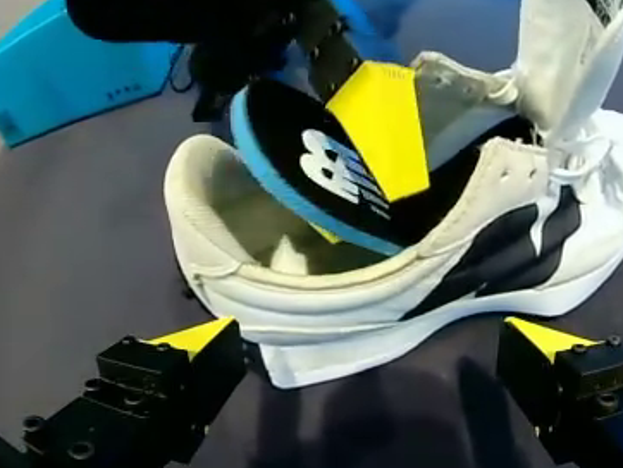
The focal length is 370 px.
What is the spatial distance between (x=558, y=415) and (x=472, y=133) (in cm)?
12.3

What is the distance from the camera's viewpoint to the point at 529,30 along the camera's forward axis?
0.380 ft

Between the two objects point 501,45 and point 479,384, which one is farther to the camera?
point 501,45

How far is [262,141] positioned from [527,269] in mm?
114

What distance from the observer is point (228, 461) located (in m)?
0.164

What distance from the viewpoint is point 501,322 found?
0.578 feet

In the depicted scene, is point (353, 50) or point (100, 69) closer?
point (353, 50)

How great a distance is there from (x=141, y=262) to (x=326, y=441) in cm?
17.3

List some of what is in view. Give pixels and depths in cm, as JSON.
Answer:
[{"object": "tongue", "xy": [579, 24], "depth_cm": 9.4}]

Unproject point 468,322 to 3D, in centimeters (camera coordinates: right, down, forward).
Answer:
(8.3, 5.0, 18.1)

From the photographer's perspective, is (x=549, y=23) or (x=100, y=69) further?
(x=100, y=69)

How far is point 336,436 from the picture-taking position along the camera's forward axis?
6.46 inches

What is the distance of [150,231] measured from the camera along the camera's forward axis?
0.260 metres

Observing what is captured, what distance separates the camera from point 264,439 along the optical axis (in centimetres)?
16.9

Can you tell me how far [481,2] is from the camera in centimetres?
39.4

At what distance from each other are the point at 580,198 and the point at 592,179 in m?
0.011

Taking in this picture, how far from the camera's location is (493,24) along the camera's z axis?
35.3cm

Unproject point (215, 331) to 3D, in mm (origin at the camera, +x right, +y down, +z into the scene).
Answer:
(-30, 30, 107)
